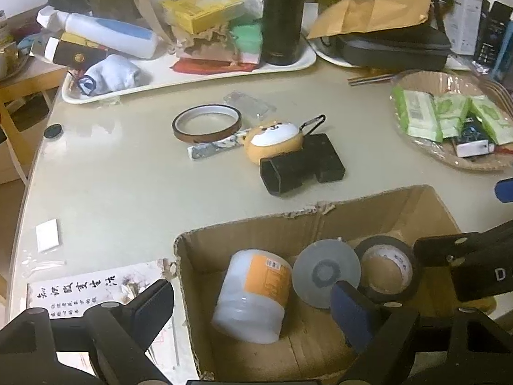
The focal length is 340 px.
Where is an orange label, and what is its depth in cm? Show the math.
Pixel: (267, 277)
Edge pixels: (248, 271), (289, 286)
Span in the image = sqrt((289 - 248)^2 + (286 - 271)^2) = 44 px
Actual span ≈ 3.4 cm
Distance from the camera = focal length * actual span / span in the image = 340 * 3.4 / 44 = 26.3 cm
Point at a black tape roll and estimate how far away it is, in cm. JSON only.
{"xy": [384, 246], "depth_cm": 31.3}
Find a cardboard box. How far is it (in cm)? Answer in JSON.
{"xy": [310, 348], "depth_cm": 27.2}
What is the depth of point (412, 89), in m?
0.489
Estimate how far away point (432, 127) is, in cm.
40.2
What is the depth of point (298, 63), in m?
0.539
